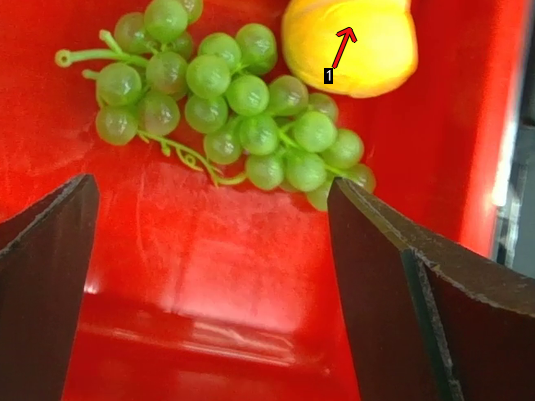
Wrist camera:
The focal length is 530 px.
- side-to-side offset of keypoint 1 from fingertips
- 0.057m right
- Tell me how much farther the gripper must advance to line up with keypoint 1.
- 0.099m
